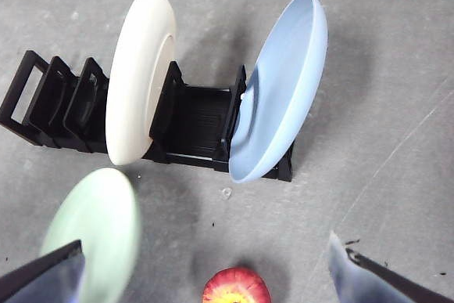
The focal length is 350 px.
The gripper-frame move from the fingertips to the apple at (236, 296) is 2.6 centimetres right, 15.6 centimetres down and 16.5 centimetres forward.
From the hand's current position, the black mount at (192, 128) is to the left.
The forward distance from the fingertips along the gripper's pointing direction to the black mount at (192, 128) is 36.2 centimetres.
